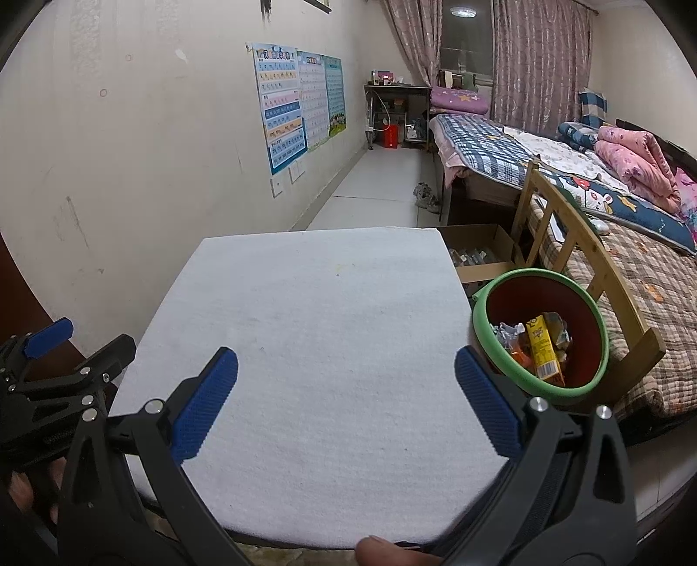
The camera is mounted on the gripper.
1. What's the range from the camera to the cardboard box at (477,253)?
The photo places the cardboard box at (477,253) at a depth of 37.7in.
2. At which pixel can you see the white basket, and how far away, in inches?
The camera can't see the white basket from here.
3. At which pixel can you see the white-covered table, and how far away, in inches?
(305,327), 14.8in
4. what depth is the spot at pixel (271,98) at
The depth of the spot at pixel (271,98) is 36.0in.
